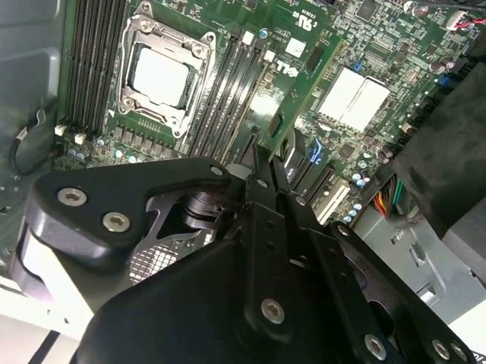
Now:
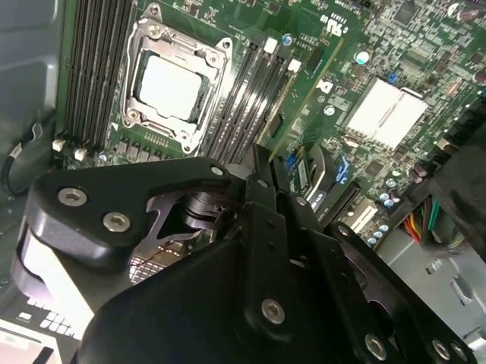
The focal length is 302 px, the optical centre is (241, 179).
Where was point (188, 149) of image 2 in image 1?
[178, 133]
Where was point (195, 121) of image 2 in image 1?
[184, 108]
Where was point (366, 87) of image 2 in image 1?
[335, 76]
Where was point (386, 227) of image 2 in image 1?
[359, 206]
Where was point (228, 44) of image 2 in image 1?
[211, 37]
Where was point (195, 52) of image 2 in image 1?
[182, 45]
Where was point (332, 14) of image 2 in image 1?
[303, 10]
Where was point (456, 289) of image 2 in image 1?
[413, 254]
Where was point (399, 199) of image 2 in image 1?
[369, 179]
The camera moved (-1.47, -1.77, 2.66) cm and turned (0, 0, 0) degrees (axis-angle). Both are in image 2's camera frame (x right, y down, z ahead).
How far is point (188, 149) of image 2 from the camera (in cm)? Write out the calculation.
Same point in image 1: (178, 133)
Lens distortion: small
Without the rotation = (178, 133) rotated by (0, 0, 0) degrees = (178, 133)
Parallax in y = 133 - 149 = -16 px
Pixels from centre = 133 - 179 = -46 px
Depth = (focal length × move down - pixels from centre × move ahead) / parallax = (302 × (-1.77) - (-46) × 2.66) / (-16) = (-534.54 - (-122.36)) / (-16) = -412.18 / (-16) = 25.8 cm
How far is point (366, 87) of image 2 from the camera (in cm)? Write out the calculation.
Same point in image 1: (335, 76)
Lens distortion: small
Without the rotation = (335, 76) rotated by (0, 0, 0) degrees = (335, 76)
Parallax in x = 335 - 366 = -31 px
Pixels from centre = 335 - 241 = 94 px
Depth = (focal length × move right - pixels from centre × move ahead) / parallax = (302 × (-1.47) - 94 × 2.66) / (-31) = (-443.94 - 250.04) / (-31) = -693.98 / (-31) = 22.4 cm
